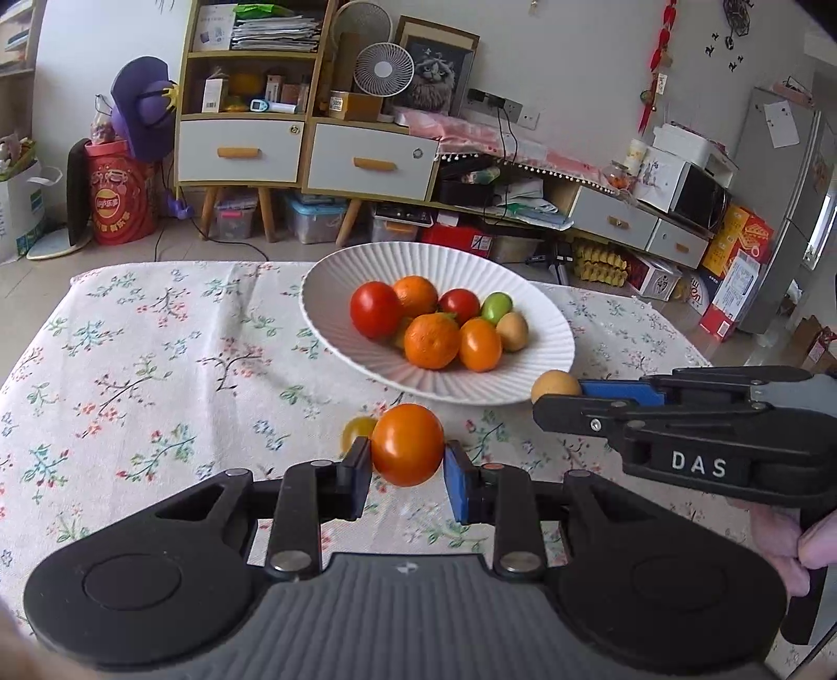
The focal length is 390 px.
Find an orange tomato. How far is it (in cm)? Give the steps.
Pixel: (407, 445)
Endpoints: (407, 403), (407, 486)
Apparent span = 486 - 403 = 83 px
Actual span ≈ 3.2 cm
Depth = focal length × actual span / apparent span = 390 × 3.2 / 83 = 15.0 cm
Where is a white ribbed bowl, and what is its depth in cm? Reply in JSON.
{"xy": [434, 262], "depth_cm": 35.7}
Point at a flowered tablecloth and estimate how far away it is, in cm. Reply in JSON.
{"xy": [157, 366], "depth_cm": 23.0}
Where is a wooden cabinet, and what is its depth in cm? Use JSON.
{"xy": [246, 147], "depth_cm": 88.1}
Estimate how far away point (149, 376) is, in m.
0.222
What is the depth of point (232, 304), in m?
0.293
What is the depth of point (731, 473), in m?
0.080
